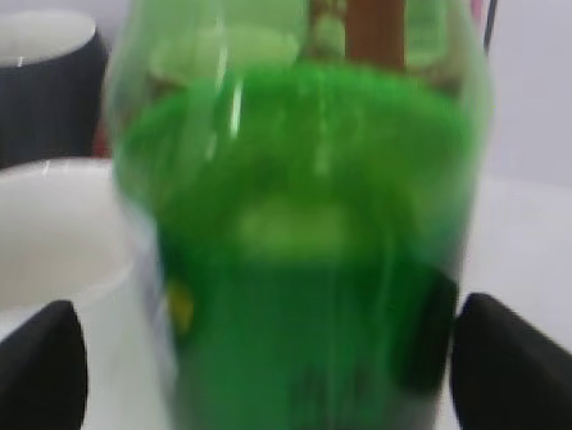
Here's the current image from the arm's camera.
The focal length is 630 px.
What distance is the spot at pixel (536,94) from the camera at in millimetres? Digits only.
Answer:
345
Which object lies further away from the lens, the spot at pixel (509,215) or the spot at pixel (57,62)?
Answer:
spot at pixel (509,215)
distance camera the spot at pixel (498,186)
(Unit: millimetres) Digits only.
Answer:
384
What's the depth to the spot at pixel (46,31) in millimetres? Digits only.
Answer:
362
